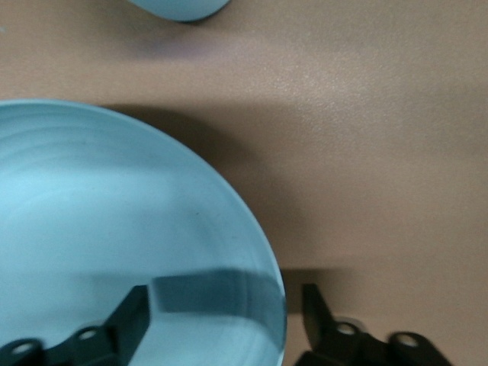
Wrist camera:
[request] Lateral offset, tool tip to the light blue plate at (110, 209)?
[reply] 56mm to the left.
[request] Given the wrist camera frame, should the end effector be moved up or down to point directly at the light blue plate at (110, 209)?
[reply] Up.
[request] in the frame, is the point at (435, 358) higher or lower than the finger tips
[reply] Lower.
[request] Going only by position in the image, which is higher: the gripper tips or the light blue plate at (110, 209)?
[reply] The light blue plate at (110, 209).
